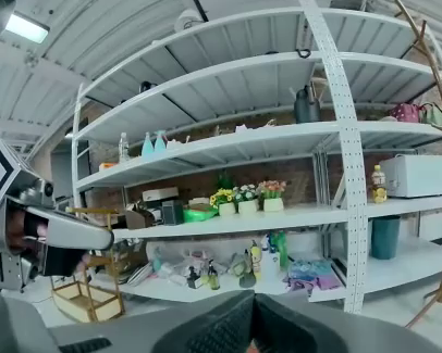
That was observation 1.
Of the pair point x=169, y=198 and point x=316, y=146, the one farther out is point x=169, y=198.
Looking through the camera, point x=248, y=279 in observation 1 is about 84.5 cm away.
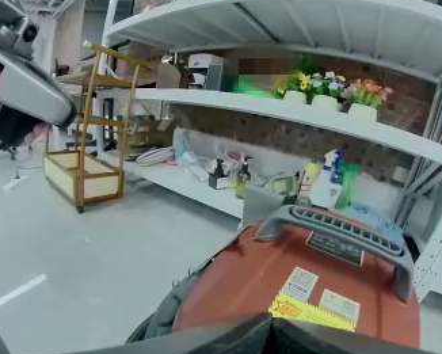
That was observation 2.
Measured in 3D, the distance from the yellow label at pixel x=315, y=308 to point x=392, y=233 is 74.3 cm.
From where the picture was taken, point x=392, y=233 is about 57.8 cm away.
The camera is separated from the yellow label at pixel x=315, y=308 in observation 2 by 11.7 cm.
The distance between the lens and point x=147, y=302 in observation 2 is 55.9 cm.
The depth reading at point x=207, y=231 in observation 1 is 80.9 cm.
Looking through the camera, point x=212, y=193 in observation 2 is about 94.8 cm away.
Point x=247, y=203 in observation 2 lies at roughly 43.2 cm from the camera.
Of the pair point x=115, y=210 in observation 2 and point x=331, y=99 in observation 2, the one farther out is point x=115, y=210 in observation 2.
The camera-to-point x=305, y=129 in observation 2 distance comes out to 121.9 cm.
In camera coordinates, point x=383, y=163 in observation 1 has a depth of 78.3 cm.
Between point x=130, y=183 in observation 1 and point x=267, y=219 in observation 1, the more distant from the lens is point x=130, y=183 in observation 1.
